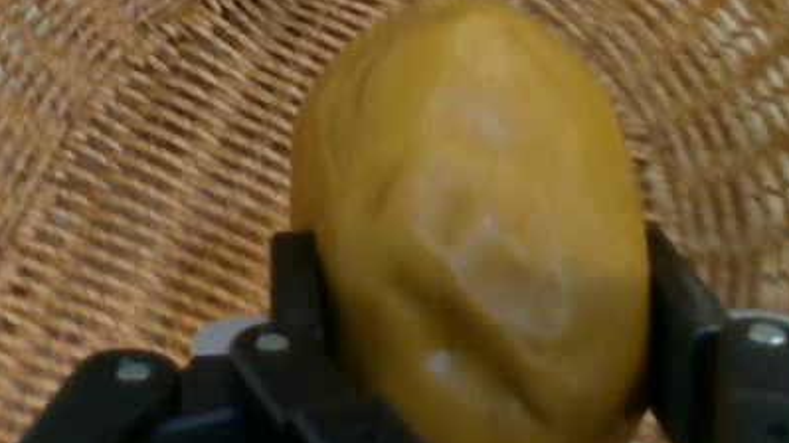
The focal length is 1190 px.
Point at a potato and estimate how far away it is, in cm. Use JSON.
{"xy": [479, 238], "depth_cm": 15.2}
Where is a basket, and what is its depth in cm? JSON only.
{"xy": [46, 107], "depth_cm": 33.4}
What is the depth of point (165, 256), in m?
0.32
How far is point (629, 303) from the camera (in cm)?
15.8
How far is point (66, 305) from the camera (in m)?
0.32
